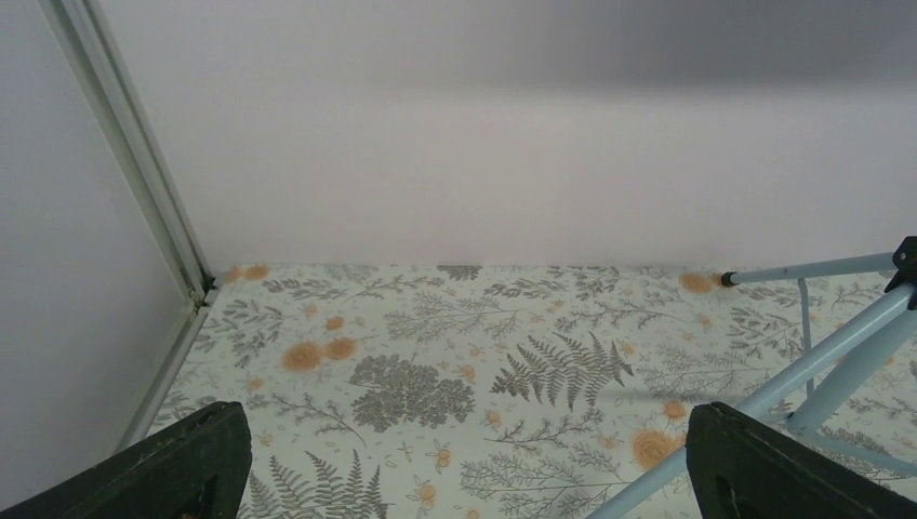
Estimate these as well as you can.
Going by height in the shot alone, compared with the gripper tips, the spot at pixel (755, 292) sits higher.
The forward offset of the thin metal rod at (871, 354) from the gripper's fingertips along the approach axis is 202 mm.
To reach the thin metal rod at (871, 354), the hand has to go right.
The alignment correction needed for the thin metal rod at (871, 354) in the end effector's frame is 288 mm right and 129 mm down.
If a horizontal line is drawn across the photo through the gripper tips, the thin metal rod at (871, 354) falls above it.
